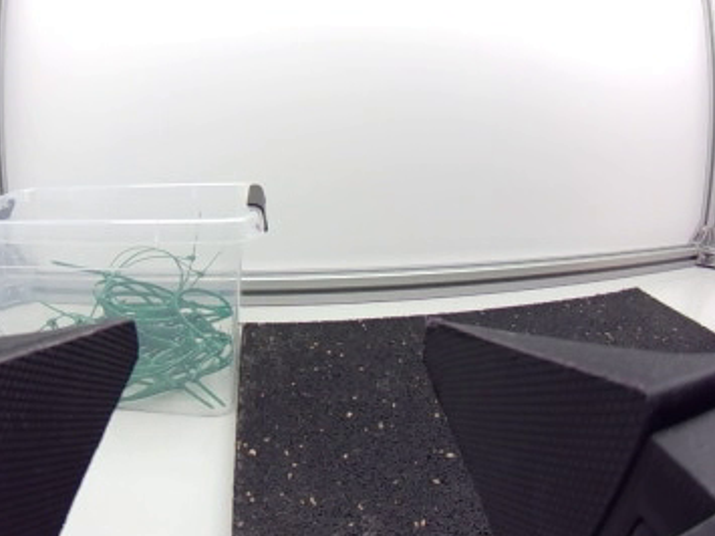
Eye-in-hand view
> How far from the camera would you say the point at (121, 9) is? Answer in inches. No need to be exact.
About 19 inches from the camera.
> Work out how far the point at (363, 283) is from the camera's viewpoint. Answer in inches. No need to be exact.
The camera is 25 inches from the point at (363, 283).
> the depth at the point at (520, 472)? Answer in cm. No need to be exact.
Somewhere near 7 centimeters.
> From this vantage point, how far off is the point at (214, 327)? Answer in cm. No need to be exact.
33 centimeters.
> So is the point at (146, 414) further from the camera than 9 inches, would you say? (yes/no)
yes
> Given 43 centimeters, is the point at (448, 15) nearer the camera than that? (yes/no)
no
